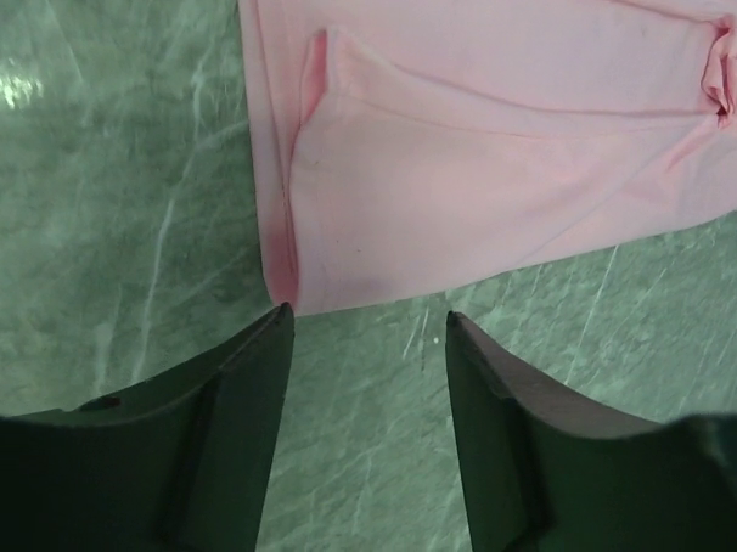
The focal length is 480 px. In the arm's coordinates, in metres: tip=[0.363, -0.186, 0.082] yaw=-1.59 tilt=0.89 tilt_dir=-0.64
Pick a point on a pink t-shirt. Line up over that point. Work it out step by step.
Pink t-shirt: at (463, 125)
Where the gripper would land: (288, 281)
Gap right in the image ≈ 0.094 m
Gap up in the image ≈ 0.068 m
Image right, in the arm's axes = (cos(yaw), sin(yaw)) = (cos(-1.59), sin(-1.59)) = (-0.019, -1.000)
Image up, in the arm's axes = (-sin(yaw), cos(yaw)) = (1.000, -0.019)
Move = gap right × image right + gap up × image up = 0.094 × (-0.019, -1.000) + 0.068 × (1.000, -0.019) = (0.066, -0.095) m
Target = tip + move = (0.363, -0.186) + (0.066, -0.095) = (0.429, -0.281) m
Length of the move = √(0.066² + (-0.095)²) = 0.116 m
Already lined up (within 0.02 m)? 0.116 ≥ 0.02, so no
